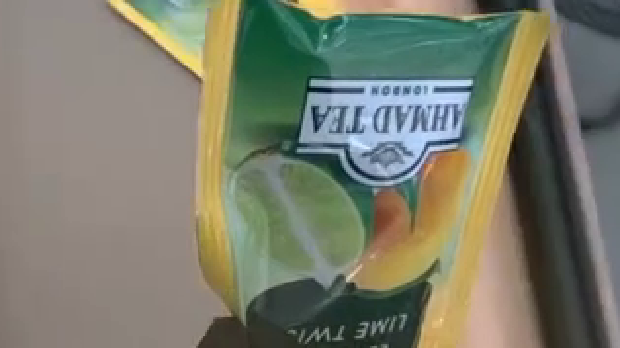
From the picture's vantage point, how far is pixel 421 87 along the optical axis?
11.3 centimetres

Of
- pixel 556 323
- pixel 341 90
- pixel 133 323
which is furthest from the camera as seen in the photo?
pixel 556 323

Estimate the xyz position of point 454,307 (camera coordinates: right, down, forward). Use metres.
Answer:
(0.028, 0.026, 0.130)

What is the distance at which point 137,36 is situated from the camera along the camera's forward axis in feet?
0.85

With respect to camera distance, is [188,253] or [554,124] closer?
[188,253]

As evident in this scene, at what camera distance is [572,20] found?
4.482ft

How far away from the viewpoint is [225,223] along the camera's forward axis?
105 mm

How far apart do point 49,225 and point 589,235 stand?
8.87 inches

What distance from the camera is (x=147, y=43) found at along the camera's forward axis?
26.0cm

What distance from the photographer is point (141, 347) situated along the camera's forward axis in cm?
23.5

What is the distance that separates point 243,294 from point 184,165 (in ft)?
0.52

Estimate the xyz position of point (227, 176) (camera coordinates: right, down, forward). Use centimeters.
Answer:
(-1.4, 0.0, 10.4)

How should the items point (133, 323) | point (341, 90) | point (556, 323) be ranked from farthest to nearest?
point (556, 323) → point (133, 323) → point (341, 90)

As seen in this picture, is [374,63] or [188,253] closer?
[374,63]

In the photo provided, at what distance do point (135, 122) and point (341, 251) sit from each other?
16.2 cm

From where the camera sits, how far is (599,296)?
29.0cm

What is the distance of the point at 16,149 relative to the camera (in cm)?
23.3

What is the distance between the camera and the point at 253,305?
4.18 inches

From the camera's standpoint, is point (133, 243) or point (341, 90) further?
point (133, 243)

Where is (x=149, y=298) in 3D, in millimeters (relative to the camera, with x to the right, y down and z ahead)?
(-63, 48, 240)

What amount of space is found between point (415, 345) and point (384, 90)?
0.05 m

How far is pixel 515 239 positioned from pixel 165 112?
16.5cm

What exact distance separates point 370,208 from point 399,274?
15mm
